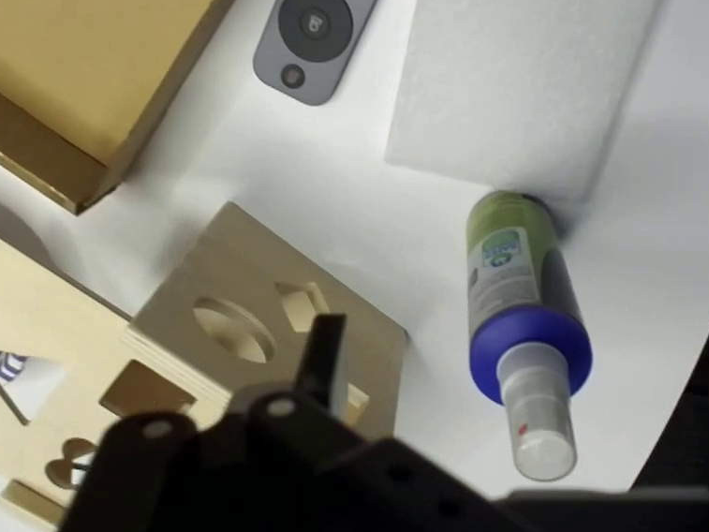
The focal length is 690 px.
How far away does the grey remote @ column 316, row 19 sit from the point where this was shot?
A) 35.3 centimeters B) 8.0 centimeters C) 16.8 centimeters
A
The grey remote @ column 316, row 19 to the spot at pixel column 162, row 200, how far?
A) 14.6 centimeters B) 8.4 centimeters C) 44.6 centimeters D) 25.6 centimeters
A
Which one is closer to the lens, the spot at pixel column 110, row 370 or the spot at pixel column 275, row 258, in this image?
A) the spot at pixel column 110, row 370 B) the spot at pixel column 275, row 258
A
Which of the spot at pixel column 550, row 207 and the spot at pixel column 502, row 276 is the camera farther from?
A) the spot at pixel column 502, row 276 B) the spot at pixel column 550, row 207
B
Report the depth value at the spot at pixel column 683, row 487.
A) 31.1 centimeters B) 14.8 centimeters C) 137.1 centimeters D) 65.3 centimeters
C
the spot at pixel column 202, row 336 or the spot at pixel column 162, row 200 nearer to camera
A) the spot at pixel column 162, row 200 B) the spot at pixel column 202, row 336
B
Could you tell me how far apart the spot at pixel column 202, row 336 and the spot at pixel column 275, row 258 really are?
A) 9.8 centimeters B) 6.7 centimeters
A
